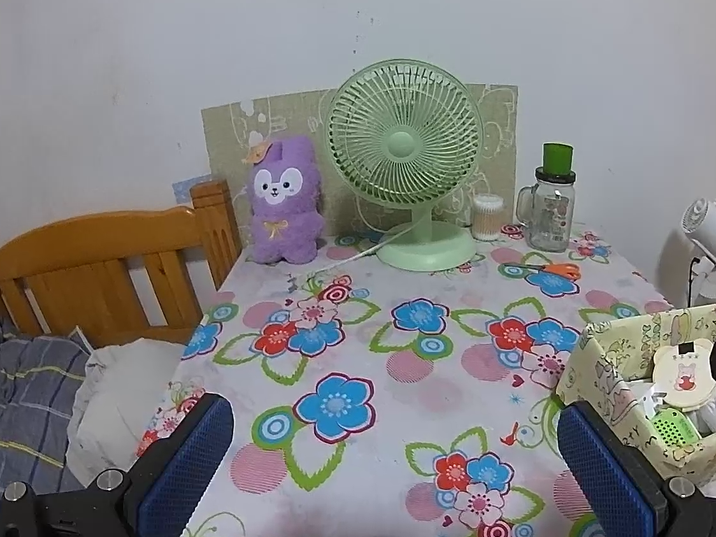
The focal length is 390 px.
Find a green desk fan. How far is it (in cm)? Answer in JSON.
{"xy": [404, 123], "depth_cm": 47.6}
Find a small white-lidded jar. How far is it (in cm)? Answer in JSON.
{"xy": [489, 206], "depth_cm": 68.7}
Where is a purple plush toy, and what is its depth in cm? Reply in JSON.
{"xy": [287, 223], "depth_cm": 64.6}
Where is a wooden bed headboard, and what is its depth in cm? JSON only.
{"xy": [75, 269], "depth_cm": 71.3}
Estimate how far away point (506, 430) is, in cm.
34.8
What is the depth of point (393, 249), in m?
0.661
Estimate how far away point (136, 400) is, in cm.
47.1
